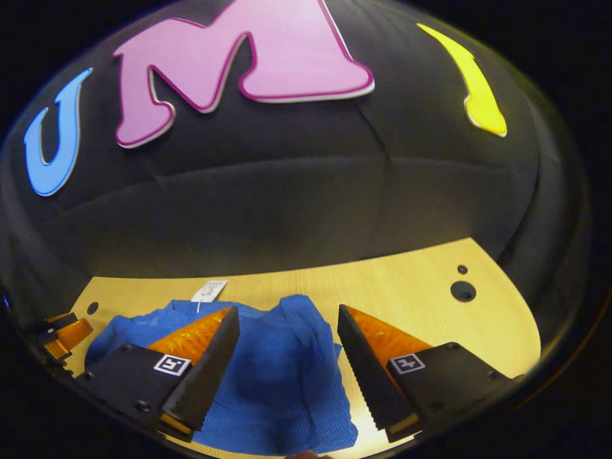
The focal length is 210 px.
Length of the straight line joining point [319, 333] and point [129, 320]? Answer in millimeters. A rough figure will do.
approximately 378mm

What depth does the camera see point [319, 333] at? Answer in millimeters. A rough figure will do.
approximately 246mm

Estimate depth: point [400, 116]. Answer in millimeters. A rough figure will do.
approximately 217mm

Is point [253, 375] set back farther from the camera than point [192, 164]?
nope

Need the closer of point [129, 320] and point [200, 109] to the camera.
point [200, 109]

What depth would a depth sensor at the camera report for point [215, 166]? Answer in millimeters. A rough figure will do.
approximately 246mm

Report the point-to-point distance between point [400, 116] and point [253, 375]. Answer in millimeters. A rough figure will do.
approximately 429mm

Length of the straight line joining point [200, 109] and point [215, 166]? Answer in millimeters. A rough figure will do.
approximately 94mm

